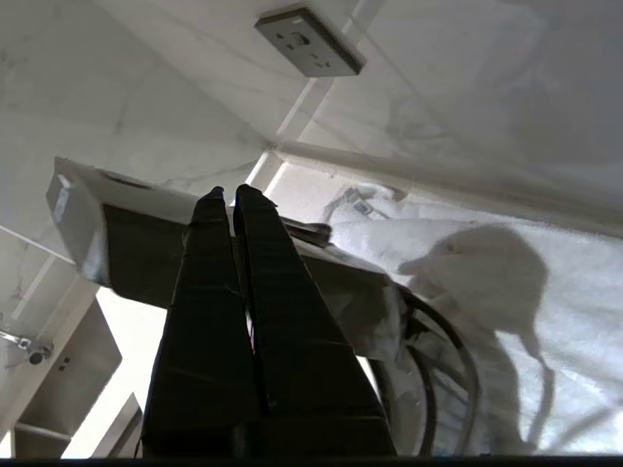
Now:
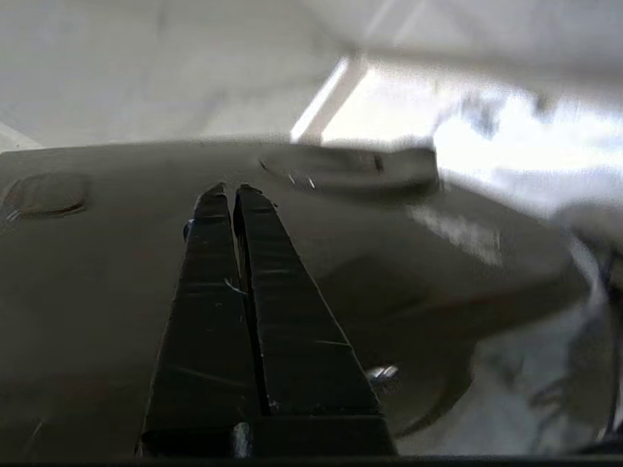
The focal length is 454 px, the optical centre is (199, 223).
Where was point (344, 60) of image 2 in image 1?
[265, 154]
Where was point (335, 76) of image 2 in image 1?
[257, 166]
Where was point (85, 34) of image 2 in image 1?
[55, 137]
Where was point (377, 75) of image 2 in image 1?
[290, 164]
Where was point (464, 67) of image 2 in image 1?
[348, 166]
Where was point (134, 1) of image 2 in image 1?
[96, 112]
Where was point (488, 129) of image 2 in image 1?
[363, 213]
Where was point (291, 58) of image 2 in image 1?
[222, 152]
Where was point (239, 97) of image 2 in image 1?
[182, 183]
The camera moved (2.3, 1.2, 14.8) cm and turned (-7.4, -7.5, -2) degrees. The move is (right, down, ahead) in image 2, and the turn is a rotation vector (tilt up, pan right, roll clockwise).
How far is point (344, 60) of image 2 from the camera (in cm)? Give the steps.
In image 1: (265, 154)
Lens distortion: small
Corrected for the turn = (265, 154) rotated by (7.4, 7.5, 2) degrees = (334, 93)
Disparity in y = 93 - 60 = 33 px
Pixels from centre = 93 - 223 = -130 px
Depth = (focal length · move down - pixels from centre · move ahead) / disparity = (454 · 1.2 - (-130) · 14.8) / 33 = (544.8 - (-1924)) / 33 = 2468.8 / 33 = 74.8 cm
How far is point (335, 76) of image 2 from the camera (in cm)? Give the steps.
In image 1: (257, 166)
Lens distortion: small
Corrected for the turn = (257, 166) rotated by (7.4, 7.5, 2) degrees = (324, 106)
Disparity in y = 106 - 76 = 30 px
Pixels from centre = 106 - 223 = -117 px
Depth = (focal length · move down - pixels from centre · move ahead) / disparity = (454 · 1.2 - (-117) · 14.8) / 30 = (544.8 - (-1731.6)) / 30 = 2276.4 / 30 = 75.9 cm
